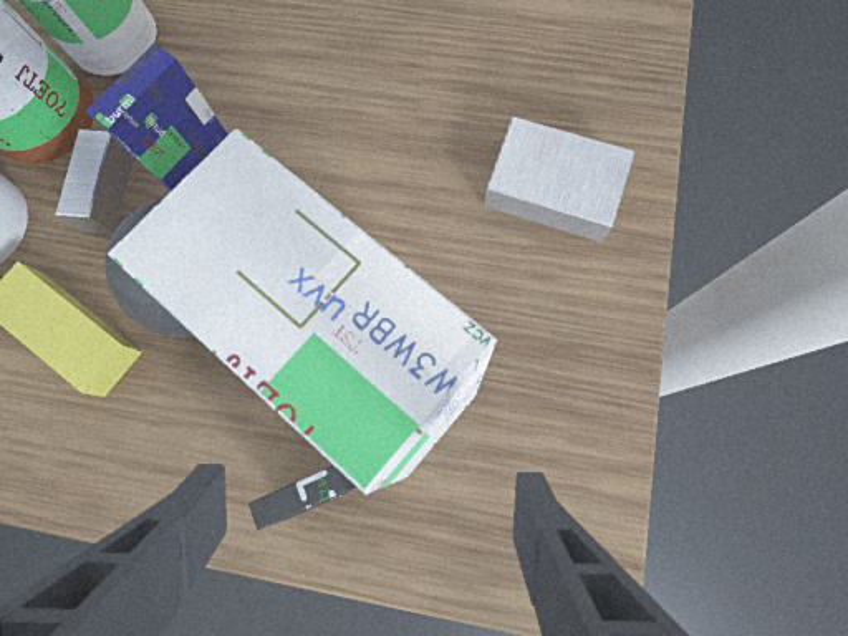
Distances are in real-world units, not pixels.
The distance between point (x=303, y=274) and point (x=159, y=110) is 16.5 cm.
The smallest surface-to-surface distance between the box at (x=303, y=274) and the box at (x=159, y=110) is 9.4 cm.
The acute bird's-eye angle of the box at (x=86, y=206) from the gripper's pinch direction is 86 deg.
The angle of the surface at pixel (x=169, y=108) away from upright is 0 deg.
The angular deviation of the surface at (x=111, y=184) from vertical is 0 deg.
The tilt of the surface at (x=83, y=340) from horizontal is 0 deg.
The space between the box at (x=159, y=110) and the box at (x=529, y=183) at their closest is 14.7 cm.
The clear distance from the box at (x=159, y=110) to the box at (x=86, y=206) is 2.3 cm.
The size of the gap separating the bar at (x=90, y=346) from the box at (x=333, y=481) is 10.8 cm.
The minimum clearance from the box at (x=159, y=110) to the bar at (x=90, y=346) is 7.7 cm.
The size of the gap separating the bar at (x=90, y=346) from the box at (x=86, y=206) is 3.1 cm.
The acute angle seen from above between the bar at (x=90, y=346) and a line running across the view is 36 deg.
